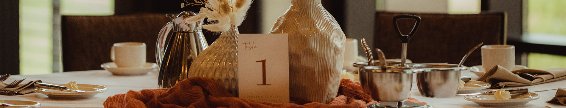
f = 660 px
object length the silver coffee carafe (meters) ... 0.21
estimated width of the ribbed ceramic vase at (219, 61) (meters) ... 0.13
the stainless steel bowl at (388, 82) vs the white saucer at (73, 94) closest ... stainless steel bowl
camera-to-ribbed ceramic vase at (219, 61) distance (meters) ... 1.50
